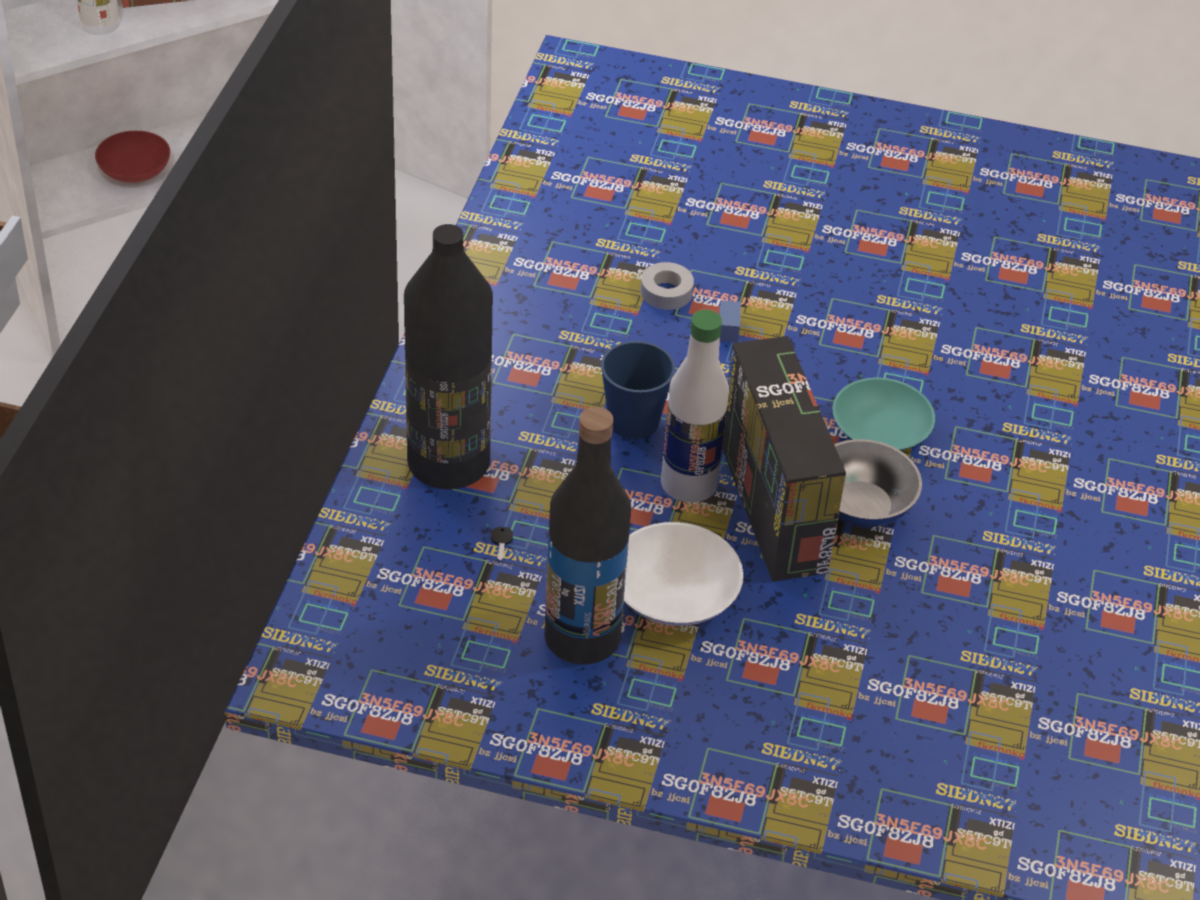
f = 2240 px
Operator: Work out how far pixel (439,468) is from the camera's viewpoint.
Robot: approx. 7.6 feet
Operator: Straight-line distance, the cup at (636,386) to the block at (730,320)?
Robot: approx. 0.5 feet
Operator: Quick one: depth of the cup at (636,386)?
Robot: approx. 8.0 feet
Operator: what depth is pixel (645,438) at
Robot: approx. 7.9 feet
Operator: How far away does the block at (730,320) sit from the point where this was shot?
Robot: approx. 8.2 feet
Operator: How far into the scene is pixel (1137,549), counting from the camera?
Robot: approx. 7.6 feet
Operator: Would the bottle at (696,415) be more than 3.7 feet from the camera in this shot? Return a boolean.
Robot: true
